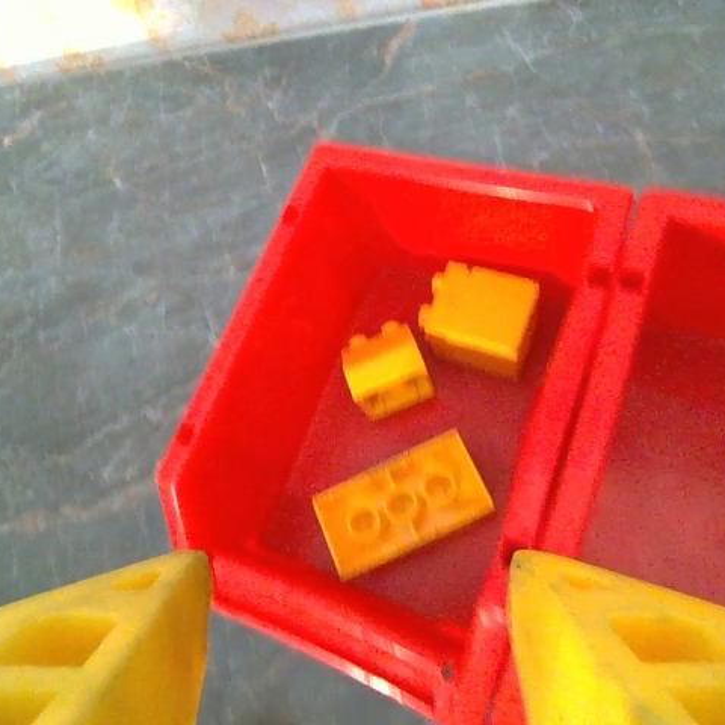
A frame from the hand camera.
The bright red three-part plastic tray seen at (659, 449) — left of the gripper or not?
No.
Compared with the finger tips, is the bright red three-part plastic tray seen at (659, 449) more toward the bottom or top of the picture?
Top.
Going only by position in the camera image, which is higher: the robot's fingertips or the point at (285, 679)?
The robot's fingertips.
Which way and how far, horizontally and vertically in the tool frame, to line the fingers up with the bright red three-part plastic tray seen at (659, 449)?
Right: 11.7 cm, down: 6.0 cm.
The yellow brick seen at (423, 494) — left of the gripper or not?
No.
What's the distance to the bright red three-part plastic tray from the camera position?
22.9 cm.
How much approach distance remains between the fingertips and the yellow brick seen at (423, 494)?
11.1 cm.
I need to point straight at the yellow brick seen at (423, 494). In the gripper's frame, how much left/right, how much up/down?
Right: 2.5 cm, down: 7.3 cm.
